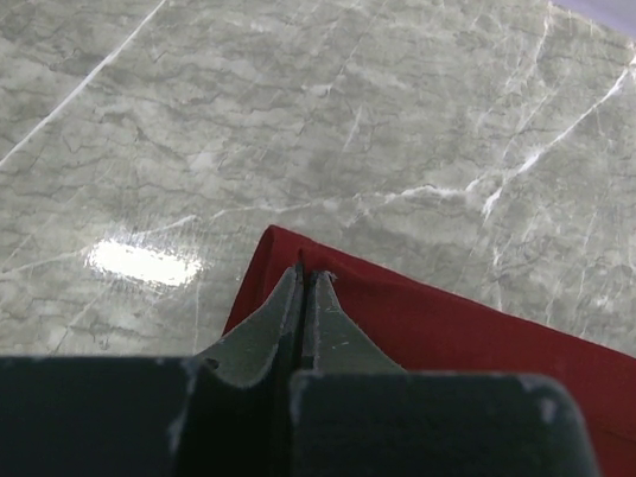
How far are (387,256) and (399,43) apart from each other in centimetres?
13.0

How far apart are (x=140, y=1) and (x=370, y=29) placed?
0.423ft

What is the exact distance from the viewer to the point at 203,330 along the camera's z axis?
0.232m

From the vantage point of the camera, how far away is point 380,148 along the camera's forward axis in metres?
0.265

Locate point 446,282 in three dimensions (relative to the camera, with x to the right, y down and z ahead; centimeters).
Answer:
(7.4, 2.5, 26.5)

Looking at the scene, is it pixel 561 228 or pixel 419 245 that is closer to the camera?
pixel 419 245

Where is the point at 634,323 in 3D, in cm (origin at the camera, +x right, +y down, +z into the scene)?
(20.4, 5.5, 29.3)

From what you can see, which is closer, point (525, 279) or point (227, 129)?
point (227, 129)

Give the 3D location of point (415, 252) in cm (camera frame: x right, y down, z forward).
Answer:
(5.6, 0.8, 26.3)

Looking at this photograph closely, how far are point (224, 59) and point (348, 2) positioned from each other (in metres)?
0.084

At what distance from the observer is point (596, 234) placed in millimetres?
294

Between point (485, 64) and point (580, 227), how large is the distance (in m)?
0.120

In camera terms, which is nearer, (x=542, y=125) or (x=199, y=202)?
(x=199, y=202)

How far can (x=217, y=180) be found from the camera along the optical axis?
0.241 metres

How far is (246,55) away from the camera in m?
0.252

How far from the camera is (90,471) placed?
3.0 cm

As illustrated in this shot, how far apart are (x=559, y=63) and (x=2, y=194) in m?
0.335

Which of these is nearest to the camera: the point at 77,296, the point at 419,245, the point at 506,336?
the point at 77,296

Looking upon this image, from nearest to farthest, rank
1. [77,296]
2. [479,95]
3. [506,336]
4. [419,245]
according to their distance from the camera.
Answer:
[77,296] < [506,336] < [419,245] < [479,95]

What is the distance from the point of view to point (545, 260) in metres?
0.283

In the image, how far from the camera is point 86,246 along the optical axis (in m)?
0.223

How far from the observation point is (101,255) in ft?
0.736

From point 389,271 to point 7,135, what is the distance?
0.658ft
